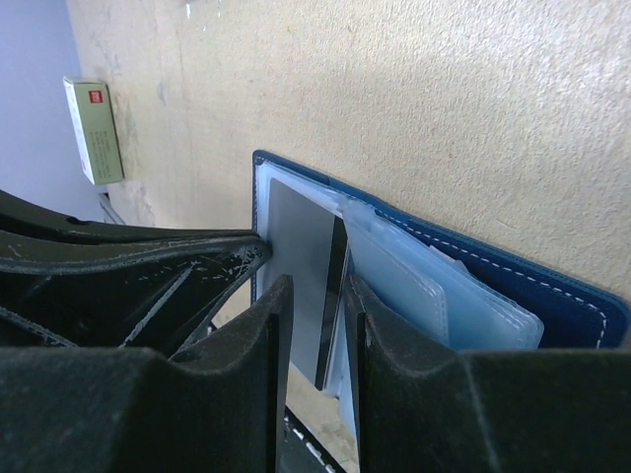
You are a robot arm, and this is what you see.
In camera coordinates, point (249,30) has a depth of 171 millimeters.
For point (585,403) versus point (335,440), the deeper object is point (335,440).
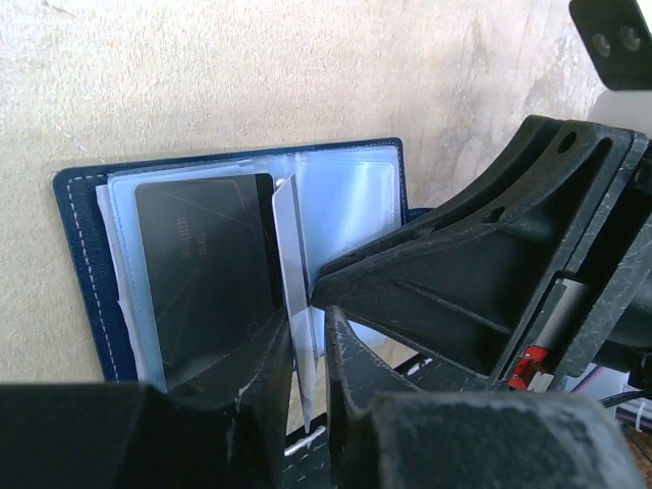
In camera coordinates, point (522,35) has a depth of 287 millimeters.
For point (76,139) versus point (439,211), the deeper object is point (439,211).
